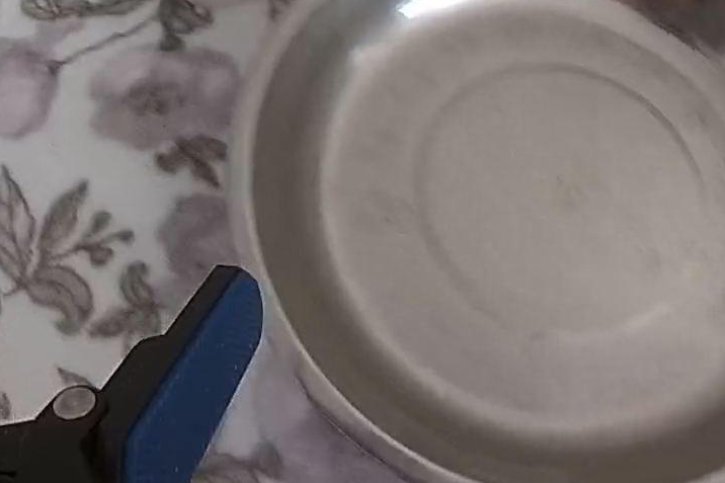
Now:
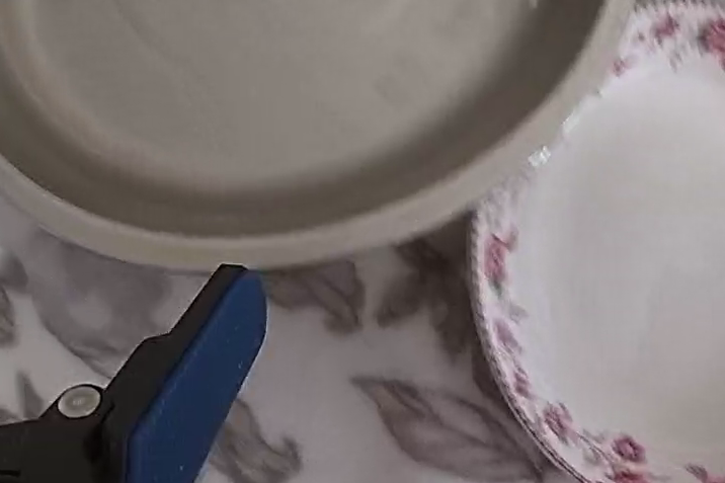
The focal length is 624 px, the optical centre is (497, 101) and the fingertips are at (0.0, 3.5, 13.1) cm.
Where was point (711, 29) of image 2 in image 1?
out of view
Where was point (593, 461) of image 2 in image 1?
out of view
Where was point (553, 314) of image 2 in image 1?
out of view
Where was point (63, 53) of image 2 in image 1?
[371, 282]
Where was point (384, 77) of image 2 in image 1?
[663, 354]
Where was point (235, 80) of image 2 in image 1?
[543, 343]
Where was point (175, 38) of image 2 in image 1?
[489, 293]
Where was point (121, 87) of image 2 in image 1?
[436, 331]
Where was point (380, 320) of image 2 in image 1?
out of view
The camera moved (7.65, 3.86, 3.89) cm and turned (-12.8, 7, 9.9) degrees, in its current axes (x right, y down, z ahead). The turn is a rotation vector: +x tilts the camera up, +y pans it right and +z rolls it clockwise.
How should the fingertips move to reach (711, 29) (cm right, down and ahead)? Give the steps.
Match in image 1: out of view, so can't triangulate
Estimated depth: about 21.9 cm
Right of the camera: about 7.9 cm
Down from the camera: about -2.6 cm
From the fingertips = (right, down, depth) - fingertips = (7.9, -2.6, 21.9) - (0.0, 3.5, 13.1) = (7.9, -6.1, 8.8) cm
Would the fingertips close on that exact spot? no
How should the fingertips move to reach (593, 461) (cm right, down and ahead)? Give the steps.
Match in image 1: out of view, so can't triangulate
Estimated depth: about 15.5 cm
Right of the camera: about 2.7 cm
Down from the camera: about 10.3 cm
From the fingertips = (right, down, depth) - fingertips = (2.7, 10.3, 15.5) - (0.0, 3.5, 13.1) = (2.7, 6.8, 2.4) cm
Would the fingertips close on that exact spot? no
